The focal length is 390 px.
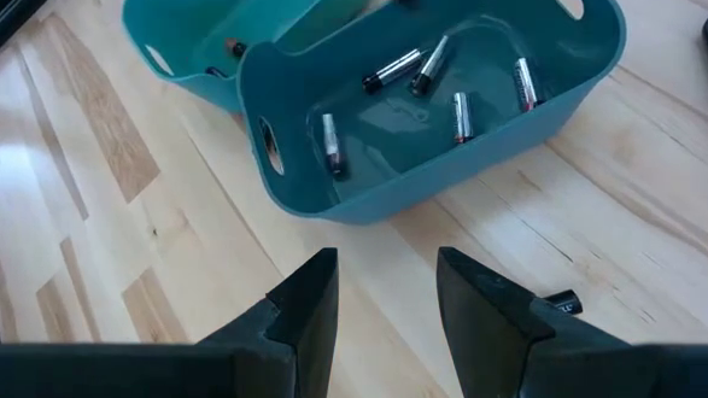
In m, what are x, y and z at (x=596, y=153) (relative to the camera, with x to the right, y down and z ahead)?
(0.153, -0.028, 0.249)

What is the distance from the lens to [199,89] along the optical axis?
1.011 feet

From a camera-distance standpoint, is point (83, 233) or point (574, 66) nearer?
point (574, 66)

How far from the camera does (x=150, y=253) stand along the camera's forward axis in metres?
0.345

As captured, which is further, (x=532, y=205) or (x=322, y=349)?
(x=532, y=205)

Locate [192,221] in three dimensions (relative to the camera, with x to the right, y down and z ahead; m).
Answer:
(-0.141, 0.020, 0.340)

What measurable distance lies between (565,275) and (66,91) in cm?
55.7

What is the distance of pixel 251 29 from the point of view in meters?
0.384

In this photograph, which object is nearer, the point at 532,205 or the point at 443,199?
the point at 532,205

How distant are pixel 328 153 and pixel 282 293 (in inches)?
8.89

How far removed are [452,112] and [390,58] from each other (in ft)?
0.230

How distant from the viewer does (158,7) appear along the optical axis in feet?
1.165

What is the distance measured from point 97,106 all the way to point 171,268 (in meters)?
0.238

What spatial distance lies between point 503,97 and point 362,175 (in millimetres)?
113

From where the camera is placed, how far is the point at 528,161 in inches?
10.27

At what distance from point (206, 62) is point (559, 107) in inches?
12.96

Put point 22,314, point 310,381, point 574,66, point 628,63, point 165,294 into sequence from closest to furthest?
1. point 310,381
2. point 574,66
3. point 628,63
4. point 165,294
5. point 22,314

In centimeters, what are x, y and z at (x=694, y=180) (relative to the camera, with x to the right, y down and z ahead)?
(19.5, -1.1, 22.7)

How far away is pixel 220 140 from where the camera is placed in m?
0.358

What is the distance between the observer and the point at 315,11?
0.991 feet

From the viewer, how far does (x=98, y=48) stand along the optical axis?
47.1cm

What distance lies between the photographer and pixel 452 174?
235 mm

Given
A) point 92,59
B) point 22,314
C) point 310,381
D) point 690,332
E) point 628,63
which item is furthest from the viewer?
point 92,59
